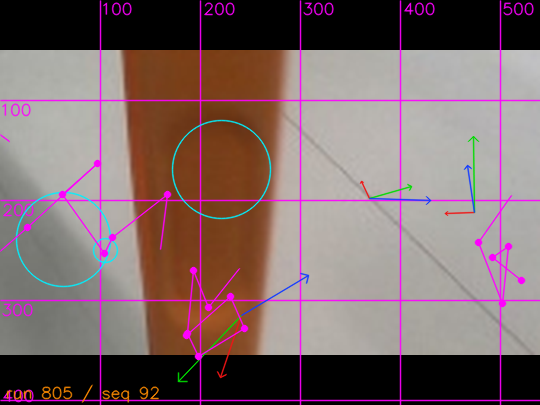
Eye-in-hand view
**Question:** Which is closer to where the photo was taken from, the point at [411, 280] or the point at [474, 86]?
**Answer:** the point at [411, 280]

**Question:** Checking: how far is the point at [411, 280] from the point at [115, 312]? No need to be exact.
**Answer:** approximately 88 millimeters

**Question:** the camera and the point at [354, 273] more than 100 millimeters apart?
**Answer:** yes

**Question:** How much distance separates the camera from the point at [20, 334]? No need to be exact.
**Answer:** approximately 199 millimeters

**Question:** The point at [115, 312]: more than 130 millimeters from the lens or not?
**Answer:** yes

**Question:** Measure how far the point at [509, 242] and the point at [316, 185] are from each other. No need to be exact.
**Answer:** approximately 60 millimeters

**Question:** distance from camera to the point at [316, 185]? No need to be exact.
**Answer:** approximately 225 millimeters

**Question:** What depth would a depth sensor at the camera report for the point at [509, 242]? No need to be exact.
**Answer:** approximately 215 millimeters

